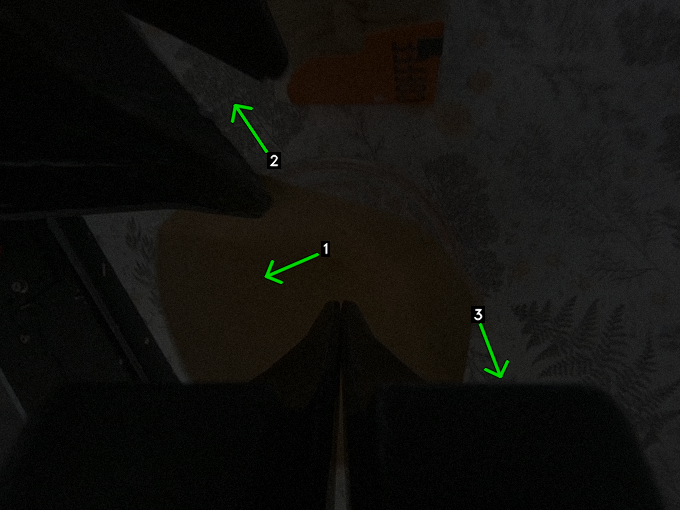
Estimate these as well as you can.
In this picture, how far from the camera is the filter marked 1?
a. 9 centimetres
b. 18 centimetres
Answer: b
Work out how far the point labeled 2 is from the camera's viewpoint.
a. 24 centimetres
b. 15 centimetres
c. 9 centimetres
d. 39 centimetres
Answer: d
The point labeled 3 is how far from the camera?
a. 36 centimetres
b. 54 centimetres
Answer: a
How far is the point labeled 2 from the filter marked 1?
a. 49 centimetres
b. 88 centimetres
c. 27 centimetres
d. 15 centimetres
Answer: c
